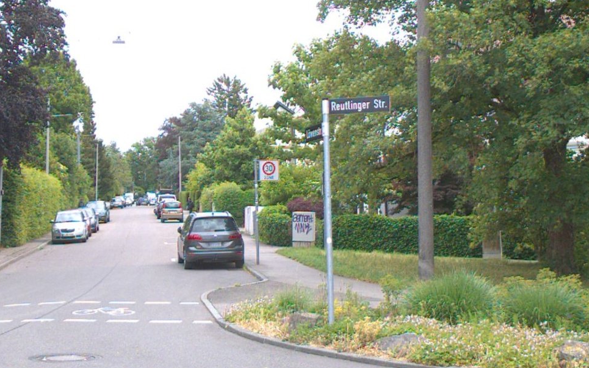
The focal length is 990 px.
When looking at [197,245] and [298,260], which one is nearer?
[197,245]

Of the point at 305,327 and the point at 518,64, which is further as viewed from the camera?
the point at 518,64

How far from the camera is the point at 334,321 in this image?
12754mm

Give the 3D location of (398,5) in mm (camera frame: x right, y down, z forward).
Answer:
(2648, -4331, 25252)

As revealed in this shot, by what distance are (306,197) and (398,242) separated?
1023cm

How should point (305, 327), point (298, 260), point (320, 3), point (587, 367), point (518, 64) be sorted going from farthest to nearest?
point (298, 260) → point (320, 3) → point (518, 64) → point (305, 327) → point (587, 367)

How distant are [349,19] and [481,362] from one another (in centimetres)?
1639

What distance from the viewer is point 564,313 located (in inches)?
544

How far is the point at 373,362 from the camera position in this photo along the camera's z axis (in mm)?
11335

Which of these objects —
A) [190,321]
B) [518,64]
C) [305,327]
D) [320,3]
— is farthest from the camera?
[320,3]

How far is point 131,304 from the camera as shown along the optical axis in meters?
18.7

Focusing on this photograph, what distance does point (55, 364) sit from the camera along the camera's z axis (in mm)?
11027

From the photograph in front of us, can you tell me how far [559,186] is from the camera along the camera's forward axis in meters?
23.2

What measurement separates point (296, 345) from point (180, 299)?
307 inches

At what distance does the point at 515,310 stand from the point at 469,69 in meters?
8.03

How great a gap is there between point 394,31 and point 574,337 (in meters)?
15.3

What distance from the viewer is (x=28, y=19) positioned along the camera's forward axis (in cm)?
3894

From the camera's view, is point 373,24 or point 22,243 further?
point 22,243

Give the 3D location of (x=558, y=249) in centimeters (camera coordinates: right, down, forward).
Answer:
(690, 163, 2595)

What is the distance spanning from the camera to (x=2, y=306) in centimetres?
1956

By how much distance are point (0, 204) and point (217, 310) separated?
28056 mm

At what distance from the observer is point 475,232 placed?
3231cm

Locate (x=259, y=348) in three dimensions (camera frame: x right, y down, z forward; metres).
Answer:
(-0.45, 2.01, 12.63)
